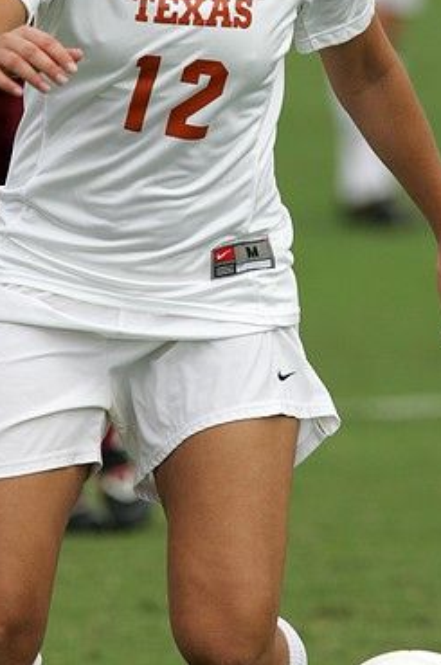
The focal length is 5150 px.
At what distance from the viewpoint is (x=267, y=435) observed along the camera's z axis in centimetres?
877

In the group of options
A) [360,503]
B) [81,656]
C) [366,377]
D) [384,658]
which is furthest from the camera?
[366,377]

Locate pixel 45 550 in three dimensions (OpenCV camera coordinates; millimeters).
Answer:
(-284, 355, 8386)

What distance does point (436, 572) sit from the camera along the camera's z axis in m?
13.7

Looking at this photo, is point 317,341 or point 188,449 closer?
point 188,449

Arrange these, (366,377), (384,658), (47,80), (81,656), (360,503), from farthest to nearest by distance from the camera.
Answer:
(366,377) > (360,503) > (81,656) > (384,658) > (47,80)

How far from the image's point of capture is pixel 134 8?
8550 millimetres

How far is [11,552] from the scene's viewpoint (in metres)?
8.31

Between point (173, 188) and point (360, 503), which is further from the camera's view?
point (360, 503)

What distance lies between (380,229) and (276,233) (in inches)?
655

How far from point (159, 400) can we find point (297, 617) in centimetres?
413

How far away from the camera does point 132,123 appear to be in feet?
28.6

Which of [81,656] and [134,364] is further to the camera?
[81,656]

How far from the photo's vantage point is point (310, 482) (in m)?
16.1

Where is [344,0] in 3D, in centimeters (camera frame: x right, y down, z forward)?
(22, -58, 906)

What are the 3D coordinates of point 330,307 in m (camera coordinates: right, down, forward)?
(0.47, -0.11, 21.81)

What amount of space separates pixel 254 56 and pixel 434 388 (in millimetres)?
9955

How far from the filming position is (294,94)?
33.8 m

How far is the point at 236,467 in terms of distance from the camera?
28.4 ft

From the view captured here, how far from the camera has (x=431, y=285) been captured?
2274 cm

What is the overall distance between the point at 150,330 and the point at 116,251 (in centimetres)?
16

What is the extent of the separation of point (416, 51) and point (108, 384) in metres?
27.2

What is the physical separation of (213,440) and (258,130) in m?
0.61
